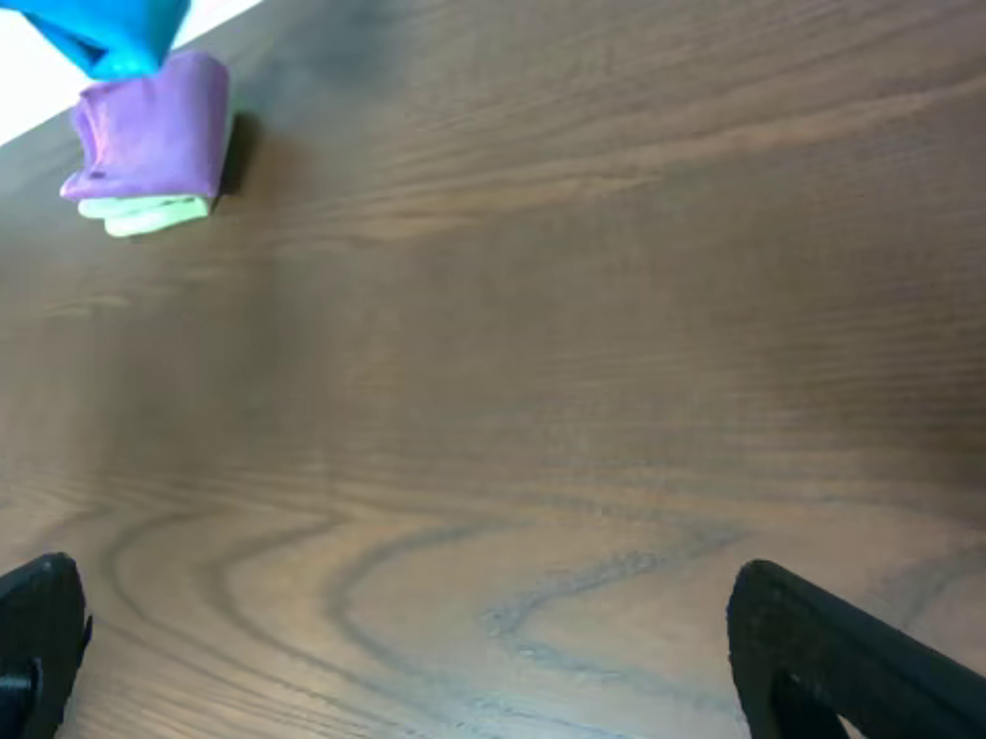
Question: Estimate the distance between the camera and the blue cloth at pixel <109, 33>. Answer in centimetres. Round it. Reply in plain English.
Answer: The camera is 36 cm from the blue cloth at pixel <109, 33>.

Question: Using the camera on the wrist, should the hand be nudged up or down to point right at the blue cloth at pixel <109, 33>? Reply in plain English.
Answer: Shift up.

Question: Sideways adjustment for the blue cloth at pixel <109, 33> in centimetres? Round it. Reply in plain English.
Answer: Close to 16 cm to the left.

